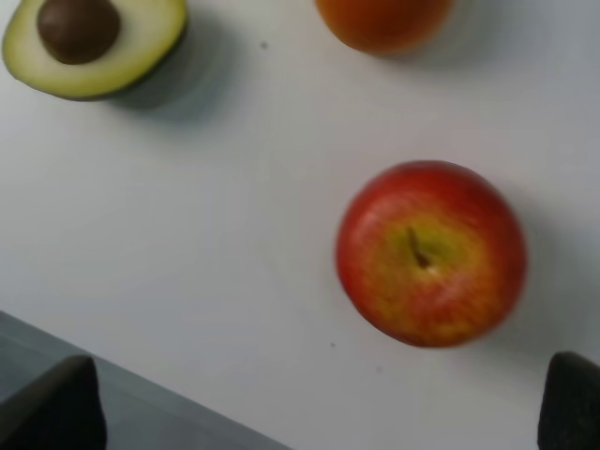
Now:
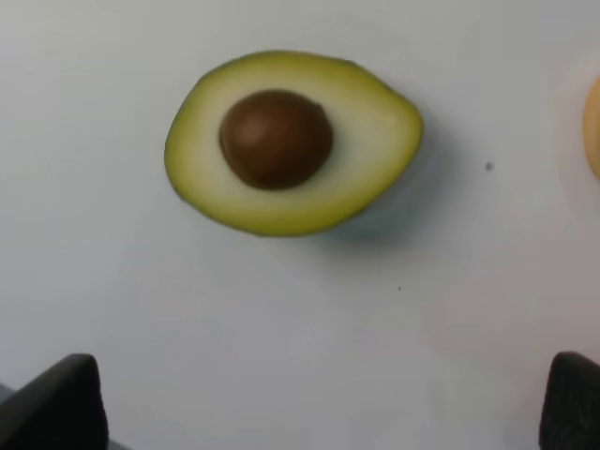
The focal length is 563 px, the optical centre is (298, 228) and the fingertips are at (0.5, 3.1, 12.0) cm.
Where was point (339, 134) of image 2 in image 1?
[124, 17]
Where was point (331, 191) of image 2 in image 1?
[123, 61]
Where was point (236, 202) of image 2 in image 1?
[53, 76]
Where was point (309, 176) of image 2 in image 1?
[105, 51]
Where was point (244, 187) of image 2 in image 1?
[58, 63]
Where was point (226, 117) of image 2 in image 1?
[38, 12]
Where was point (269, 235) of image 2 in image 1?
[80, 99]
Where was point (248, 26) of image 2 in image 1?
out of view
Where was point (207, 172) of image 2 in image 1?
[31, 56]
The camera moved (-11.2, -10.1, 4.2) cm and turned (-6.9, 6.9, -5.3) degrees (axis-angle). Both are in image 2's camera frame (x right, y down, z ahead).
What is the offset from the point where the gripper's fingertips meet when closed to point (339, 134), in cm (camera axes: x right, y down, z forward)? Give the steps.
Same point in image 1: (124, 17)
Lens distortion: small
Without the rotation = (124, 17) rotated by (6.9, -6.9, 5.3) degrees = (60, -97)
Parallax in x = 60 - 339 = -279 px
Pixels from centre = 60 - 298 = -238 px
Depth = (focal length * move right - pixels from centre * move ahead) / parallax = (563 * (-11.2) - (-238) * 4.2) / (-279) = (-6305.6 - (-999.6)) / (-279) = -5306 / (-279) = 19.0 cm
Right of the camera = (x - centre x) * depth / focal length = (339 - 298) * 19.0 / 563 = 1.4 cm
Down from the camera = (y - centre y) * depth / focal length = (134 - 228) * 19.0 / 563 = -3.2 cm
From the fingertips = (right, down, depth) - fingertips = (1.4, -3.2, 19.0) - (0.5, 3.1, 12.0) = (0.9, -6.3, 7.0) cm
Would closing now pinch that exact spot? no
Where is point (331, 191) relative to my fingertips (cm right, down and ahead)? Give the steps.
Same point in image 1: (123, 61)
Lens distortion: small
Without the rotation = (123, 61) rotated by (6.9, -6.9, 5.3) degrees = (56, -46)
Parallax in x = 56 - 331 = -275 px
Pixels from centre = 56 - 298 = -242 px
Depth = (focal length * move right - pixels from centre * move ahead) / parallax = (563 * (-11.2) - (-242) * 4.2) / (-275) = (-6305.6 - (-1016.4)) / (-275) = -5289.2 / (-275) = 19.2 cm
Right of the camera = (x - centre x) * depth / focal length = (331 - 298) * 19.2 / 563 = 1.1 cm
Down from the camera = (y - centre y) * depth / focal length = (191 - 228) * 19.2 / 563 = -1.3 cm
From the fingertips = (right, down, depth) - fingertips = (1.1, -1.3, 19.2) - (0.5, 3.1, 12.0) = (0.6, -4.4, 7.2) cm
Would closing now pinch that exact spot? no
